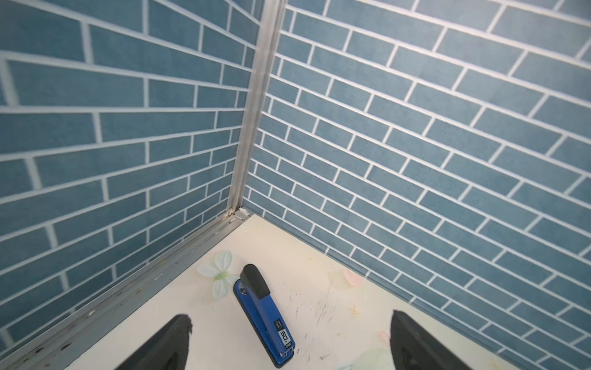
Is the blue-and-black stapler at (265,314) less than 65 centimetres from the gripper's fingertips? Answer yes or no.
Yes

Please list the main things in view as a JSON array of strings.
["stapler", "tabletop surface", "brick-patterned walls", "metallic corner strip", "gripper fingers"]

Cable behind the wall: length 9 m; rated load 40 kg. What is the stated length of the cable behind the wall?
The stated length of the cable is 9 m.

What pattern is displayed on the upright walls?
Brick pattern with pale lines

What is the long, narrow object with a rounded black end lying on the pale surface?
It is a stapler.

